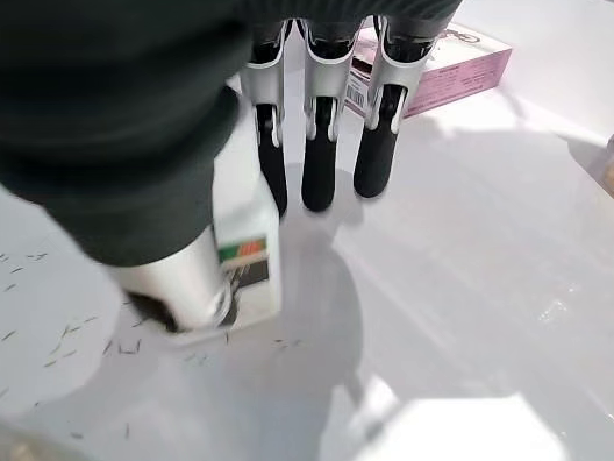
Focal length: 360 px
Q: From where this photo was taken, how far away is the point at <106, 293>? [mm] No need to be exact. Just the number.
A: 134
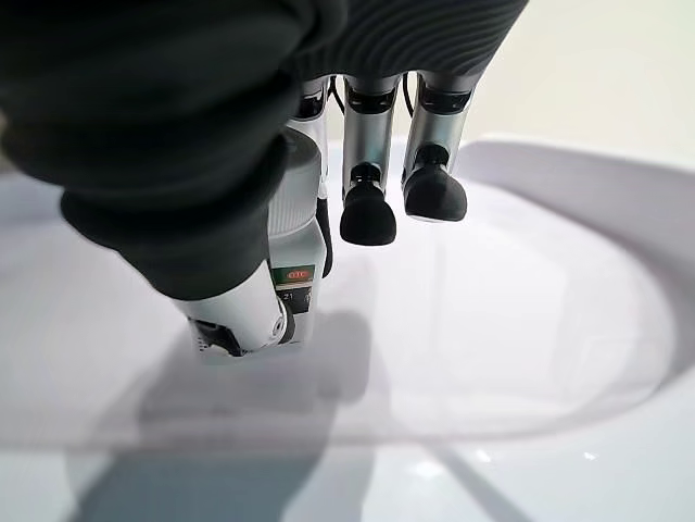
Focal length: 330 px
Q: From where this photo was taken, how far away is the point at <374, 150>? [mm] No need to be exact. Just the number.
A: 109
